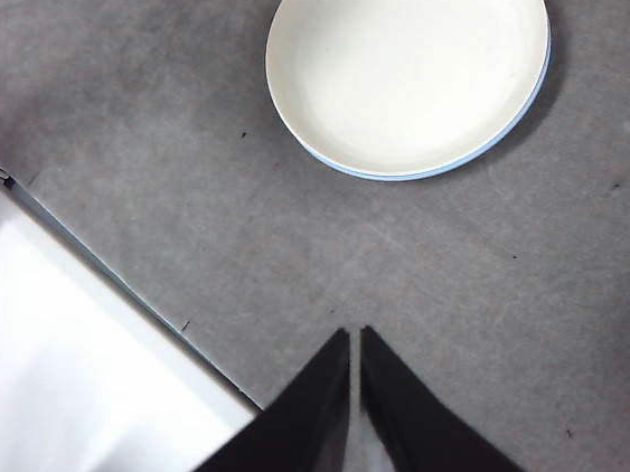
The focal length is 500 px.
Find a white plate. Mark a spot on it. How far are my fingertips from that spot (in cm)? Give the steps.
Where the fingertips would meet: at (356, 344), depth ≈ 12.3 cm
White plate: at (406, 62), depth ≈ 38.8 cm
Forward = object depth - fingertip depth = 38.8 - 12.3 = 26.5 cm
Right of the fingertips ≈ 4.1 cm
Down from the fingertips ≈ -15.4 cm
Straight-line distance = sqrt(forward^2 + right^2 + down^2) = sqrt(26.5^2 + 4.1^2 + (-15.4)^2) = 30.9 cm
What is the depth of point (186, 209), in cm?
40.9
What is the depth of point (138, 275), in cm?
40.1
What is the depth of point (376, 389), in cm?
9.2
